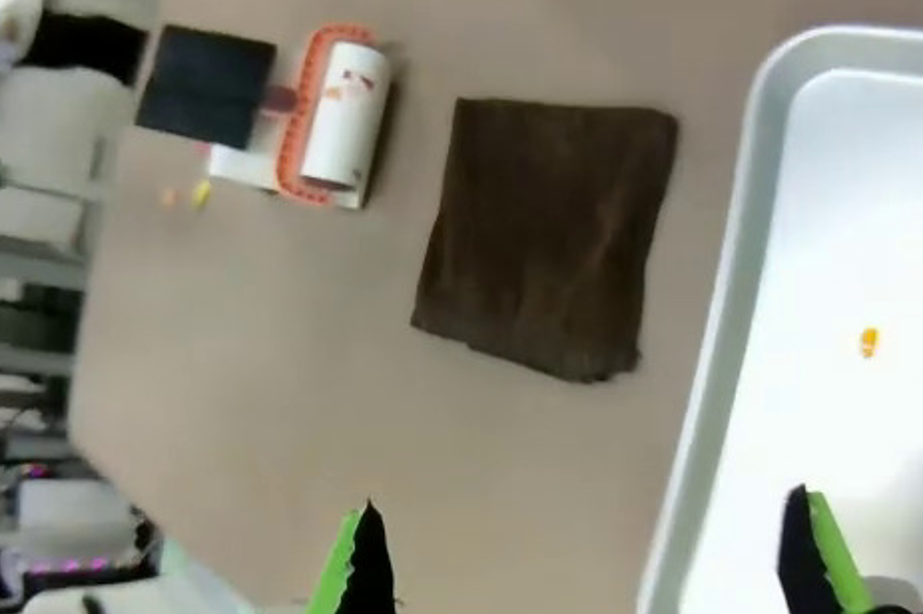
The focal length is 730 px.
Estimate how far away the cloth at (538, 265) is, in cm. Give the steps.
Real span ≈ 15.8 cm
Edges: (521, 363), (566, 108)
Span in pixels = sqrt((566 - 521)^2 + (363 - 108)^2) = 259 px
Depth = focal length * real span / span in pixels = 730 * 15.8 / 259 = 44.5 cm
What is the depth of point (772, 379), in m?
0.343
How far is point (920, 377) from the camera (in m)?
0.295
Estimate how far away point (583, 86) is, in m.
0.436
